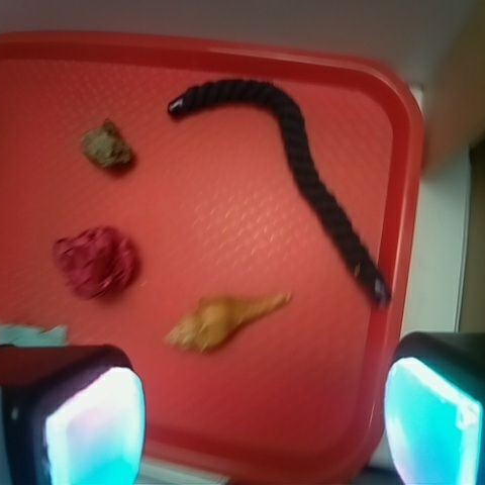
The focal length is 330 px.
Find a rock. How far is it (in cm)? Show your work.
Pixel: (105, 146)
Endpoints: (92, 128), (118, 167)
Size in pixels = √((118 - 92)² + (167 - 128)²) = 47 px
Real size ≈ 3.1 cm
Depth = focal length × real size / size in pixels = 330 × 3.1 / 47 = 21.8 cm
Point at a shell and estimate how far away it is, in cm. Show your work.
Pixel: (221, 320)
Endpoints: (214, 296), (236, 330)
Size in pixels = √((236 - 214)² + (330 - 296)²) = 40 px
Real size ≈ 2.7 cm
Depth = focal length × real size / size in pixels = 330 × 2.7 / 40 = 22.3 cm
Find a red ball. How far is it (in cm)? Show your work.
Pixel: (95, 261)
Endpoints: (62, 276), (136, 248)
Size in pixels = √((136 - 62)² + (276 - 248)²) = 79 px
Real size ≈ 5.0 cm
Depth = focal length × real size / size in pixels = 330 × 5.0 / 79 = 20.9 cm
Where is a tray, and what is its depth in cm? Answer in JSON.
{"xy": [246, 405], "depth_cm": 22.7}
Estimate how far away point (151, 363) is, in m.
0.233
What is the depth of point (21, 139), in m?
0.259
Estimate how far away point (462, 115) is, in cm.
18.9
